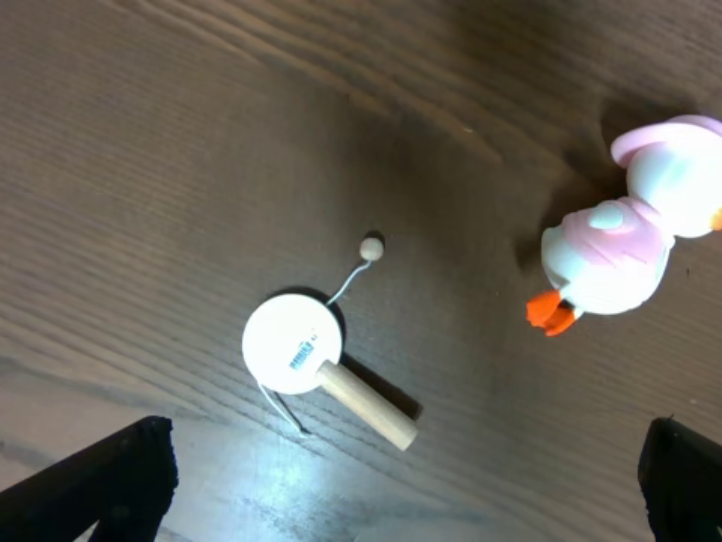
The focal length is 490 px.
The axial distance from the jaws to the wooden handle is 124 mm.
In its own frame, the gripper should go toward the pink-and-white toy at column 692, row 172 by 129 mm to the right and 18 mm up.
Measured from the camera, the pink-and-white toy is 214 mm away.
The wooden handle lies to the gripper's left.
